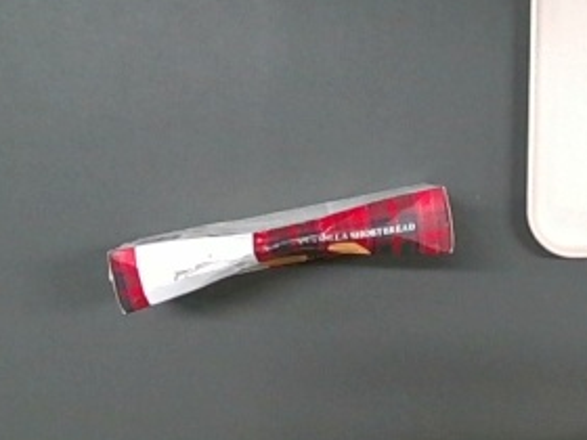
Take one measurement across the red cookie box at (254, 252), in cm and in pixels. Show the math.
Real size ≈ 21.4 cm
Endpoints: (109, 279), (451, 216)
Apparent size = √((451 − 109)² + (279 − 216)²) = 348 px
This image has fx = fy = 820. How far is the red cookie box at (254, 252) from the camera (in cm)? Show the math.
Depth = focal length × real size ÷ apparent size = 820 × 21.4 ÷ 348 = 50.4 cm
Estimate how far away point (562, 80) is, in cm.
57.4
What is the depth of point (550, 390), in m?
0.61
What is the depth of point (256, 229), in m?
0.51
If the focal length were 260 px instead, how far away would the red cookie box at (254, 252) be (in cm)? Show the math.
Depth = focal length × real size ÷ apparent size = 260 × 21.4 ÷ 348 = 16.0 cm
